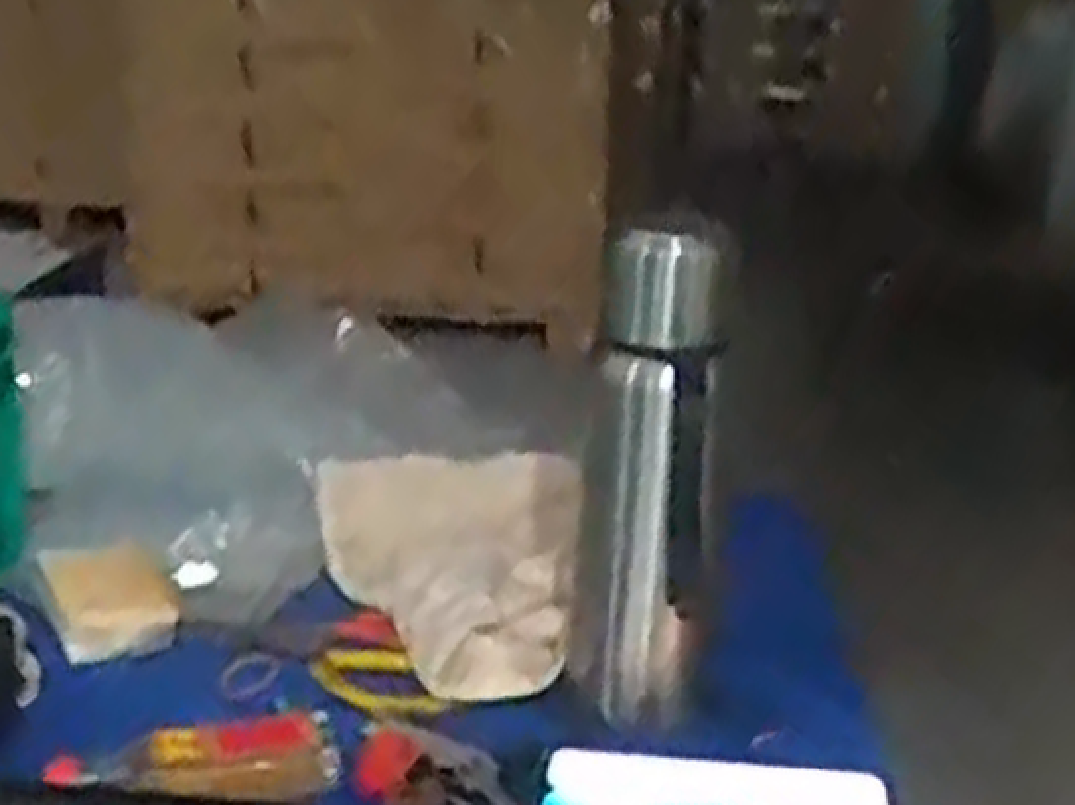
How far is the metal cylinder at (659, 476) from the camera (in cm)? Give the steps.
Edges: (662, 229), (627, 727)
Physical size ≈ 24.2 cm
Size in the image = √((662 - 627)² + (727 - 229)²) = 499 px
Focal length ≈ 1530 px
Depth = focal length · physical size / size in the image = 1530 · 24.2 / 499 = 74.2 cm
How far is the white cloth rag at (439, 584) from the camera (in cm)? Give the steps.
Edges: (315, 503), (581, 503)
Physical size ≈ 14.5 cm
Size in the image = 581 - 315 = 266 px
Depth = focal length · physical size / size in the image = 1530 · 14.5 / 266 = 83.4 cm
